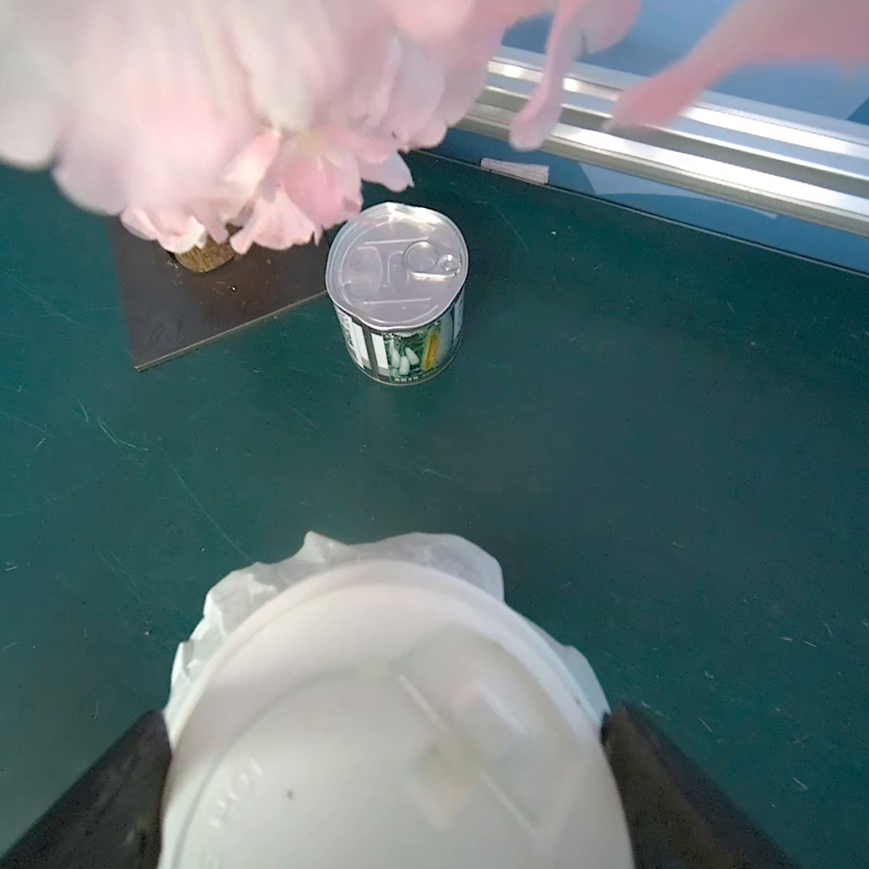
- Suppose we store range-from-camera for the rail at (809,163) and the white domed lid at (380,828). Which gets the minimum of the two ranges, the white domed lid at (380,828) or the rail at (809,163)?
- the white domed lid
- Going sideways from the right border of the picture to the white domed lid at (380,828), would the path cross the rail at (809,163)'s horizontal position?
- yes
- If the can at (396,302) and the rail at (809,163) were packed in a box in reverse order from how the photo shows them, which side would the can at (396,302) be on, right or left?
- right
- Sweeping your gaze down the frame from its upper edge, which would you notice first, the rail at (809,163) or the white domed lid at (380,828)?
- the rail
